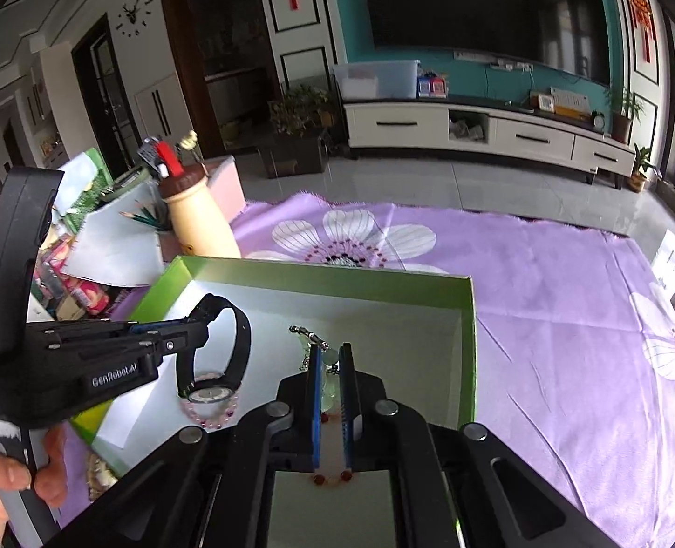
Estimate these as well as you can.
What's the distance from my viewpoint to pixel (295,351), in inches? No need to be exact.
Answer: ~10 inches
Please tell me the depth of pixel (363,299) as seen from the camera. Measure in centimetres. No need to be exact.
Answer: ~23 centimetres
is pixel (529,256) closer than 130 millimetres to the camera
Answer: no
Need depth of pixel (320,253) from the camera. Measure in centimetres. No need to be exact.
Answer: ~36 centimetres
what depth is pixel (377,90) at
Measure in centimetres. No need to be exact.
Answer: ~140 centimetres
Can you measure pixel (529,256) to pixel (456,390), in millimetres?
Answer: ~226 millimetres
